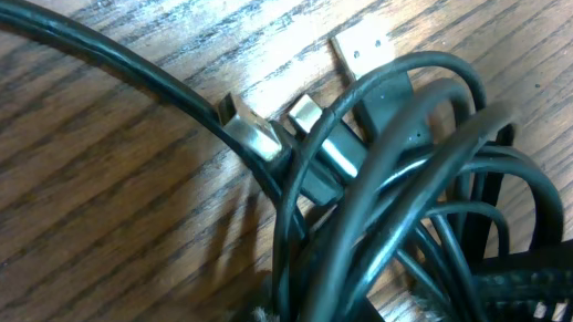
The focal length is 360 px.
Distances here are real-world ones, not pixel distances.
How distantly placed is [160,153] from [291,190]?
0.098 feet

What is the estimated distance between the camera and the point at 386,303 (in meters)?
0.113

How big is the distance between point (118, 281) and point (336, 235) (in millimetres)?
51

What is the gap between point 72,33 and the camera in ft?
0.227

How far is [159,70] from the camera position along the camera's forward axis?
0.076 m

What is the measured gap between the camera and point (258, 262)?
0.309 ft

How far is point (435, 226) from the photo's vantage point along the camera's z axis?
9.5 cm

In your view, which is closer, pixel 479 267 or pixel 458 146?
pixel 458 146

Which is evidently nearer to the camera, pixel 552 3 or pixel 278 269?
pixel 278 269

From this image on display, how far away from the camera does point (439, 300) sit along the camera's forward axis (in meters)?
0.105

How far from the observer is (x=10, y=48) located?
6.9cm

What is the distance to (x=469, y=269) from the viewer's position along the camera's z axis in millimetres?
107

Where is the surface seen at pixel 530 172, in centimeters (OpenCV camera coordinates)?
(7.0, 0.3, 9.7)

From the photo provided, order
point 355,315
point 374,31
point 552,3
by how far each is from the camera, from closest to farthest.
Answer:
1. point 355,315
2. point 374,31
3. point 552,3

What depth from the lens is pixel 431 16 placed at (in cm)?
9.9

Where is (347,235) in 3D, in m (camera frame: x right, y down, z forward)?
(0.012, 0.014, 0.067)

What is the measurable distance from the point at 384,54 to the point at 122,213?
7.5 centimetres

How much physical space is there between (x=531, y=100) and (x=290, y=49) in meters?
0.092

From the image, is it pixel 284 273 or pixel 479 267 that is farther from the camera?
pixel 479 267

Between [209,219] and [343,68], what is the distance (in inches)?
2.00

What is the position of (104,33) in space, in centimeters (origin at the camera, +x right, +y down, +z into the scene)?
(-3.6, -2.5, 7.3)

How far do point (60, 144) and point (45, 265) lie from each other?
0.084 ft

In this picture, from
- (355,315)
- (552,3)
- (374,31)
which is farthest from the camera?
(552,3)
